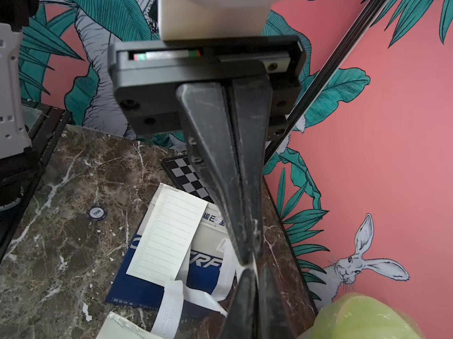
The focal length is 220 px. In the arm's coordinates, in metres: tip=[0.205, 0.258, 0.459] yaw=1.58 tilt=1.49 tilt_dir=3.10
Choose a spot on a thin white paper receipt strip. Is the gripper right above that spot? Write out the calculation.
Thin white paper receipt strip: at (162, 249)
Going straight down, the gripper lands at: (255, 278)
Error right in the image ≈ -0.007 m
Error up in the image ≈ 0.156 m
Image right, in the arm's axes = (cos(yaw), sin(yaw)) = (cos(1.58), sin(1.58)) = (-0.009, 1.000)
Image up, in the arm's axes = (-sin(yaw), cos(yaw)) = (-1.000, -0.009)
Move = error right * image right + error up * image up = -0.007 * (-0.009, 1.000) + 0.156 * (-1.000, -0.009) = (-0.156, -0.008) m
Target = tip + move = (0.205, 0.258) + (-0.156, -0.008) = (0.049, 0.250) m
Length of the move = sqrt((-0.156)^2 + (-0.008)^2) = 0.156 m
Lined up (within 0.02 m)? 0.156 >= 0.02, so no
